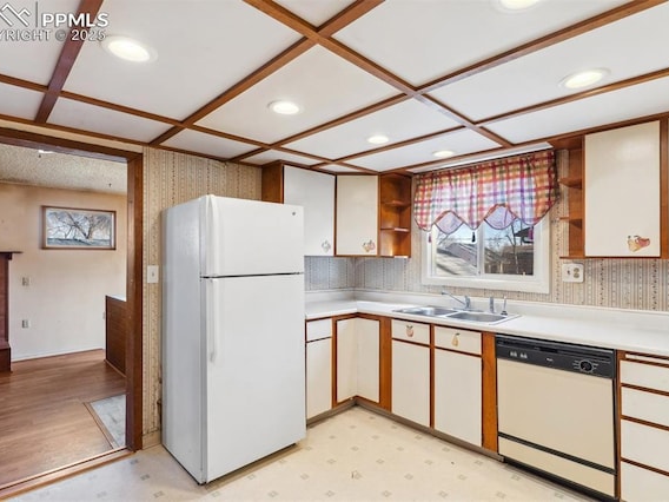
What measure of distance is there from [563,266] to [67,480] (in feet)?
11.7

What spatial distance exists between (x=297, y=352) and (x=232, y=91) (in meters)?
1.72

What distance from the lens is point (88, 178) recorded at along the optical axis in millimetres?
4513

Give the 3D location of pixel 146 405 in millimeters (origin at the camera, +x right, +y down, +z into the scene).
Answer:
(-1335, 1101, 2681)

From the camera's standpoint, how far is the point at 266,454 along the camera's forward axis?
2.45 metres

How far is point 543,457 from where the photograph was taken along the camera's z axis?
88.1 inches

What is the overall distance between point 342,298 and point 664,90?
2.99 m

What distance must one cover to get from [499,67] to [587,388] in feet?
5.77

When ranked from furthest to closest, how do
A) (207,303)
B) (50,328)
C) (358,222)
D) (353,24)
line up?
(50,328)
(358,222)
(207,303)
(353,24)

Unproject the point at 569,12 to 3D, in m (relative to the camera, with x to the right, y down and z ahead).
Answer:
(0.77, -0.78, 1.22)

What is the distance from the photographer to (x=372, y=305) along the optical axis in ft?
11.3

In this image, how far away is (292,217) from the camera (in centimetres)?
262

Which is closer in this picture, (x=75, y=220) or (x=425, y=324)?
(x=425, y=324)

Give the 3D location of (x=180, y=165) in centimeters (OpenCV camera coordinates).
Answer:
(-118, -65, 288)

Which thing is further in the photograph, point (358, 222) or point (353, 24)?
point (358, 222)

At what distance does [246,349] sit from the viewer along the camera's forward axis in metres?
2.35

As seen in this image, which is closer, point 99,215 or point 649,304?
point 649,304

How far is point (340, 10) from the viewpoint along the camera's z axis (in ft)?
3.98

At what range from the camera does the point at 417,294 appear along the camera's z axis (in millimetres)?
3608

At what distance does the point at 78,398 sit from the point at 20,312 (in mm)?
2155

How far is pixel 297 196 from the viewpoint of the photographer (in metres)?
3.29

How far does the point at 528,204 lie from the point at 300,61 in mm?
2134

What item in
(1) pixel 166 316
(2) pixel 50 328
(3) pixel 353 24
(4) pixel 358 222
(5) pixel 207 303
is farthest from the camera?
(2) pixel 50 328
